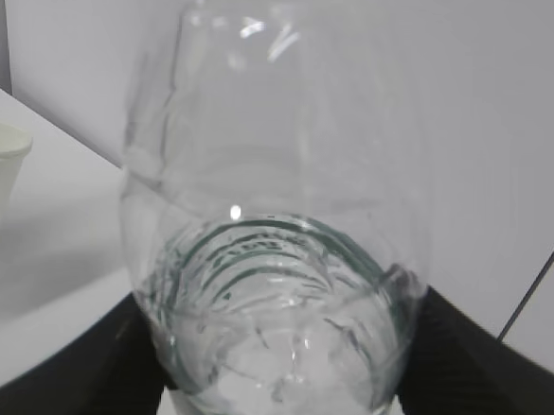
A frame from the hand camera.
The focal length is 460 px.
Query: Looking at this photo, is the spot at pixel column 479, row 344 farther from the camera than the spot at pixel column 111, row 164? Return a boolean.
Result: false
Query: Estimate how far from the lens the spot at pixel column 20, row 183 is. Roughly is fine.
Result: 549 mm
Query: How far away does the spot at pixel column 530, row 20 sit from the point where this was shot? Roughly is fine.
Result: 303 mm
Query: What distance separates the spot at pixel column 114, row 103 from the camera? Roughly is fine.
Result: 599 mm
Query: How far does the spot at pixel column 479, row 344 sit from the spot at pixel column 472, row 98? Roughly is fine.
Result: 301 mm
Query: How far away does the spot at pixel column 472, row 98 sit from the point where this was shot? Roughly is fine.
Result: 342 mm
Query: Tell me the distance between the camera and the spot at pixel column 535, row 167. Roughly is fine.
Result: 332 mm
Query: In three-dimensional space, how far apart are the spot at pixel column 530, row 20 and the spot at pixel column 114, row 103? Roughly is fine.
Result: 479 mm
